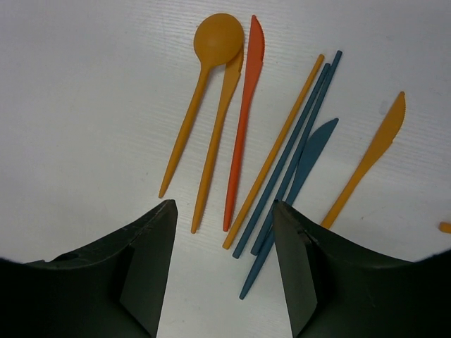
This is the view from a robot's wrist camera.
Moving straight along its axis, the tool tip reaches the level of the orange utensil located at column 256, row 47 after 0.14 m.
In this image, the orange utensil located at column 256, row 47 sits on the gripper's right.
